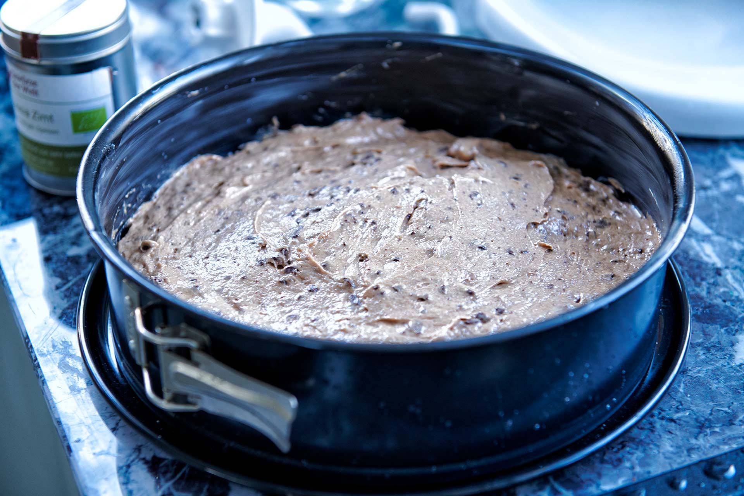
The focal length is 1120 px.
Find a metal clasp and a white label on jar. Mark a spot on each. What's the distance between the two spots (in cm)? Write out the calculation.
Metal clasp: pixel (203, 377), depth ≈ 42.4 cm
White label on jar: pixel (58, 115), depth ≈ 57.9 cm
Gap across the image ≈ 15.3 cm
Depth gap = 57.9 − 42.4 = 15.5 cm
Distance = √(gap across the image² + depth gap²) = √(15.3² + 15.5²) = 21.8 cm
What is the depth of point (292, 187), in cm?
59.0
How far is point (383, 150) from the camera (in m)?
0.627
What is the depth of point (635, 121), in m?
0.542
